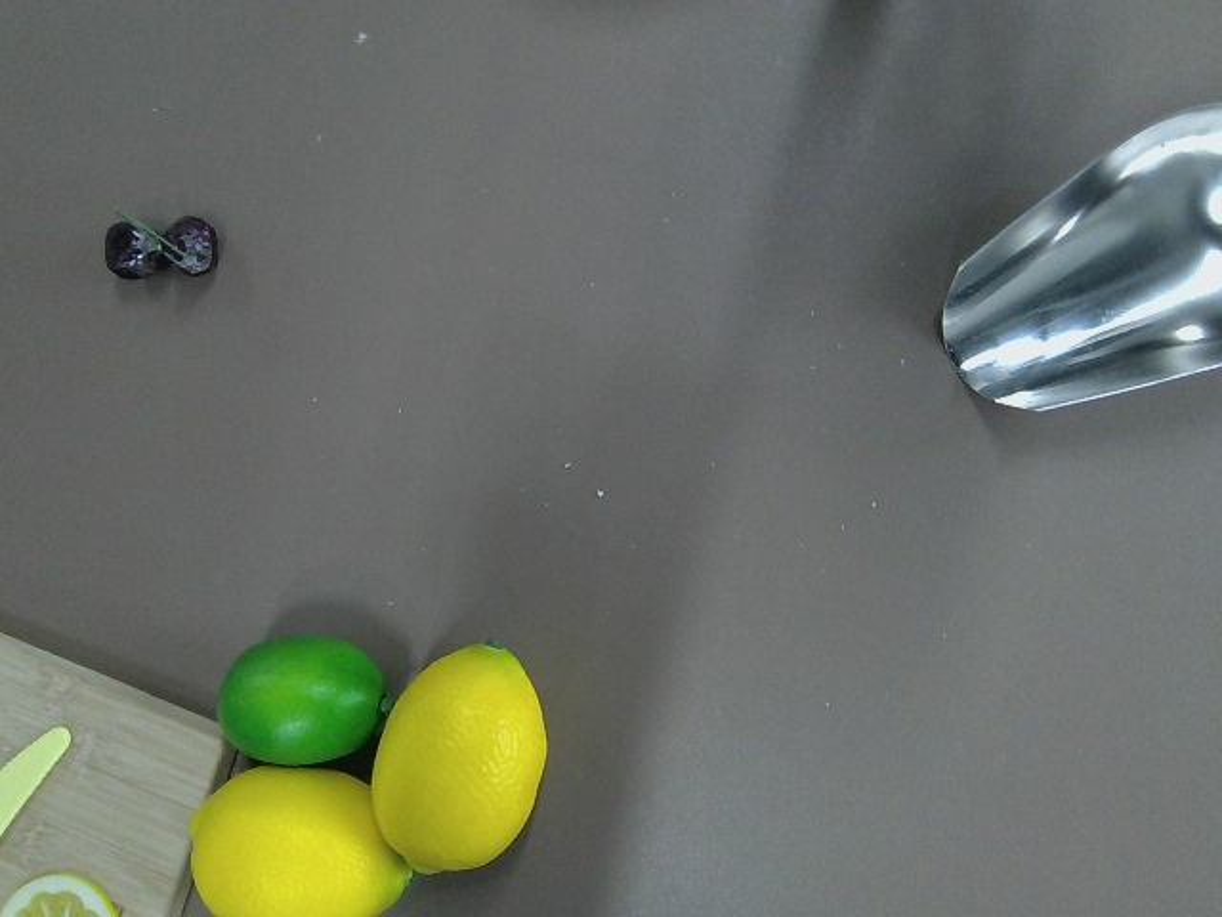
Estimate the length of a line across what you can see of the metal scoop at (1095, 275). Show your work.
Actual size ~ 8.7 cm
Opposite edges: (1070, 181), (1126, 389)
Size in the image = sqrt((1126 - 1070)**2 + (389 - 181)**2) = 215 px
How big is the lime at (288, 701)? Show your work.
Actual size ~ 6.5 cm
Opposite edges: (220, 701), (384, 701)
Size in the image = 384 - 220 = 164 px
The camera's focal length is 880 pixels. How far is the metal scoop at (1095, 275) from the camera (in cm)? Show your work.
Distance from the camera = focal length * actual size / size in the image = 880 * 8.7 / 215 = 35.6 cm
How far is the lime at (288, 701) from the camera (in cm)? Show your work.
Distance from the camera = focal length * actual size / size in the image = 880 * 6.5 / 164 = 34.9 cm
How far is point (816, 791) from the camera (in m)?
0.376
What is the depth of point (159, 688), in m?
0.412
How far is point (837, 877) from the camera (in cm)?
37.2
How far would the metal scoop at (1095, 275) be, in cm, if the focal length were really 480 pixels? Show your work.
Distance from the camera = focal length * actual size / size in the image = 480 * 8.7 / 215 = 19.4 cm
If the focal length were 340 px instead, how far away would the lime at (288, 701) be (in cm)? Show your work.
Distance from the camera = focal length * actual size / size in the image = 340 * 6.5 / 164 = 13.5 cm
